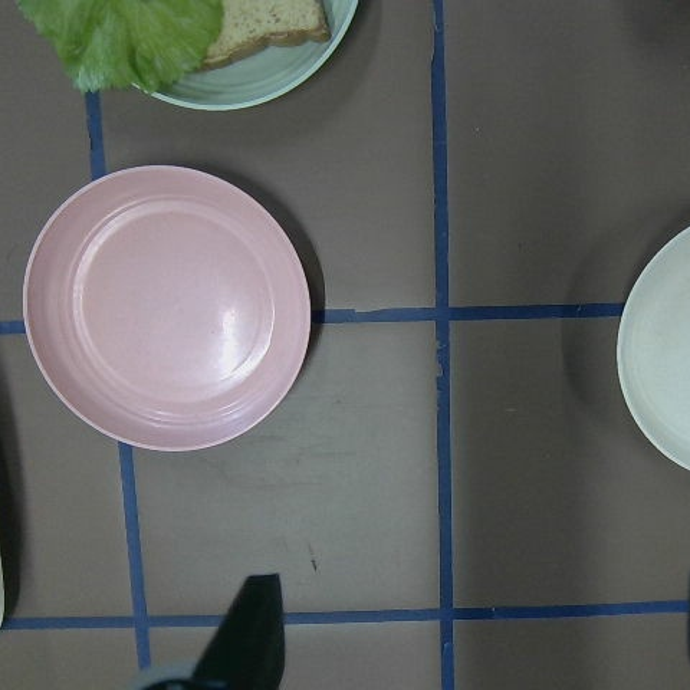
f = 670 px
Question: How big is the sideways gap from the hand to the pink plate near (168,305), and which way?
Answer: left 20.5 centimeters

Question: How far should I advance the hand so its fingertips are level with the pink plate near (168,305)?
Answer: 33.2 centimeters

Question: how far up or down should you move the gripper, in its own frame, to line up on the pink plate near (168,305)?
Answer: up 5.1 centimeters

